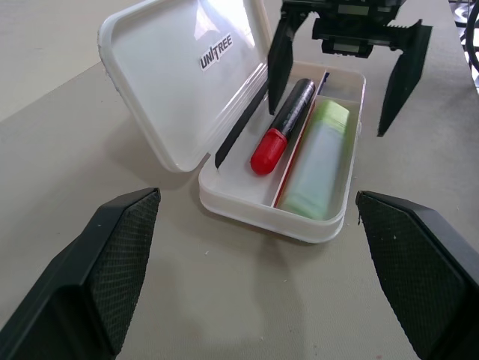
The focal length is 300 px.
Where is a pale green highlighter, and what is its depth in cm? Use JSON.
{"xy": [307, 196], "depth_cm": 15.3}
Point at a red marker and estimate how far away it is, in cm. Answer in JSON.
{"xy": [273, 144], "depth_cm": 17.8}
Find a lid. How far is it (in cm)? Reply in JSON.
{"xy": [212, 49], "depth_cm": 19.0}
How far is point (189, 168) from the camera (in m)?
0.152
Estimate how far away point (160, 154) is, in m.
0.142
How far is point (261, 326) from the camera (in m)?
0.117
